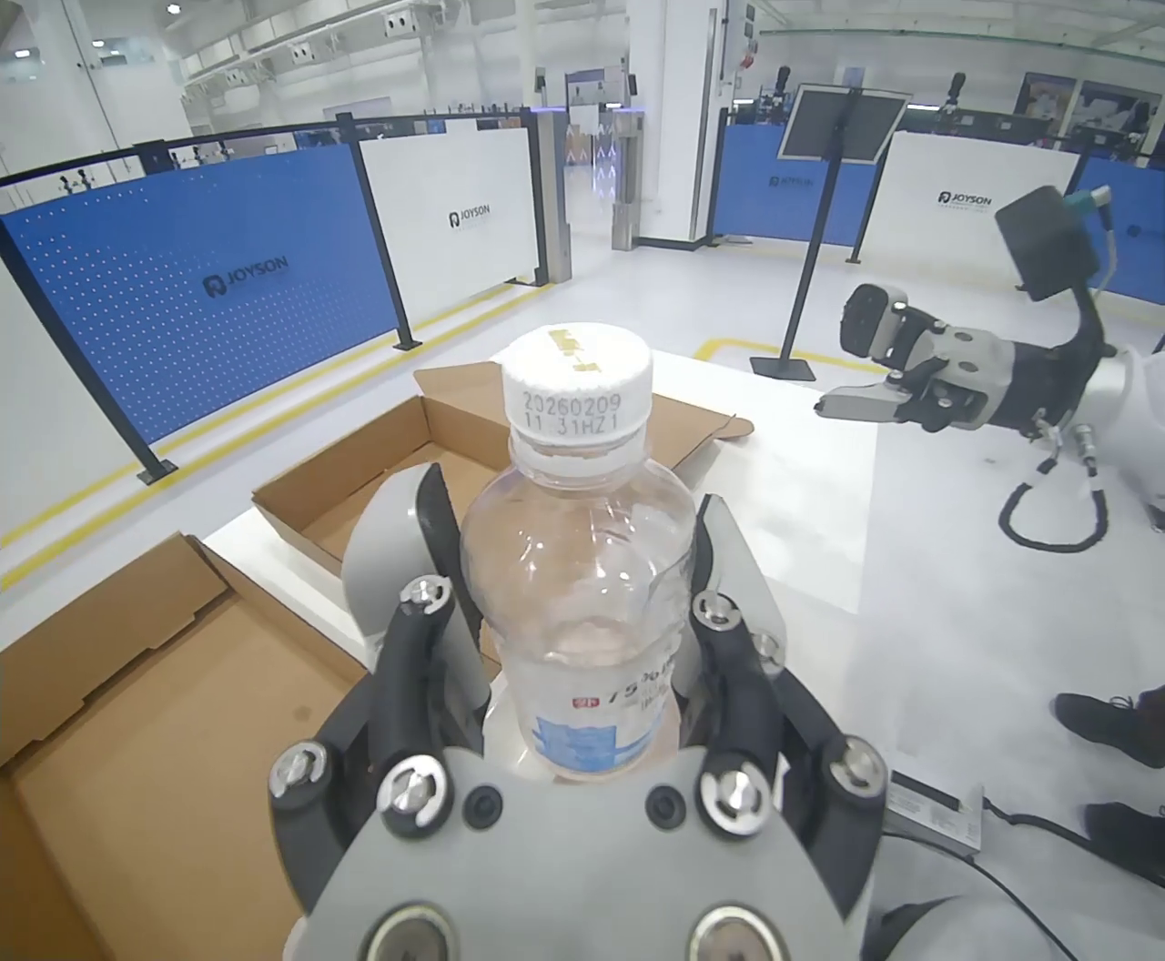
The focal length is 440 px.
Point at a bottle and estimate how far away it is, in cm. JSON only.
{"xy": [576, 545], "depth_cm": 10.2}
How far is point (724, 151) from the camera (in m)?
3.83
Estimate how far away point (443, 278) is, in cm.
278.4
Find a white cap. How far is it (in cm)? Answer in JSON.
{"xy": [576, 385], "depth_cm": 8.4}
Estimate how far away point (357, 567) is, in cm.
10.3
